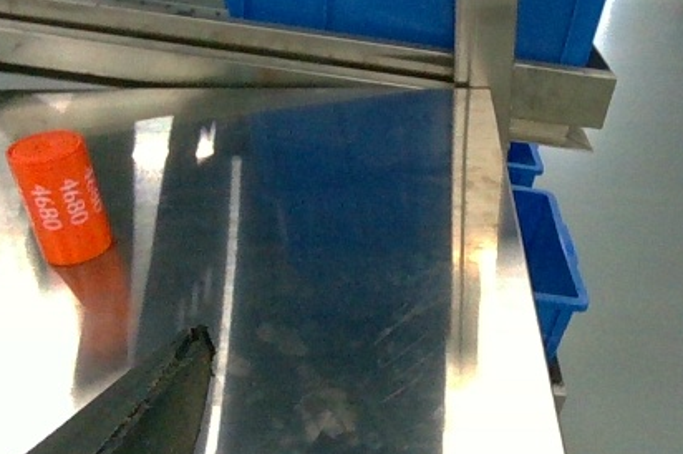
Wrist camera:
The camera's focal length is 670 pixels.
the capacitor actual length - 9.3 cm
